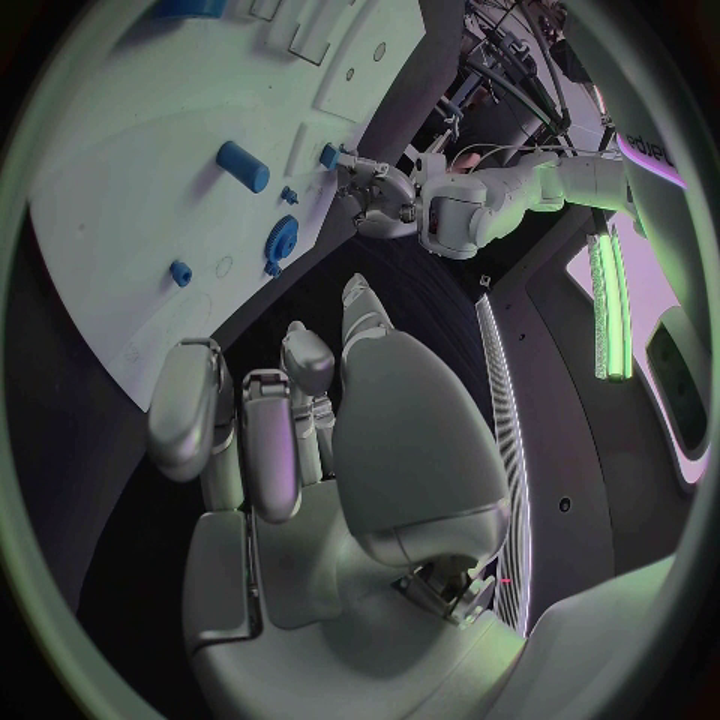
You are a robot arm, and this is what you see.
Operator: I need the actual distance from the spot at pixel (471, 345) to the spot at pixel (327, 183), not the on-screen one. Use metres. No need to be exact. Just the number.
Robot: 2.00
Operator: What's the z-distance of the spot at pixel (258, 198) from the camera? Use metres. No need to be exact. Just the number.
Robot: 0.17
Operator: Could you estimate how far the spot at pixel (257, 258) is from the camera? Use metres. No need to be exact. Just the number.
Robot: 0.24
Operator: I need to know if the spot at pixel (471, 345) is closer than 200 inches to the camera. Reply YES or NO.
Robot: YES
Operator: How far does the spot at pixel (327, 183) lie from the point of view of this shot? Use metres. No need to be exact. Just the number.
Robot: 0.29
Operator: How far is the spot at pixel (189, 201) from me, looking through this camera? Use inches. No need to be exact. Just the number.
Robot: 4
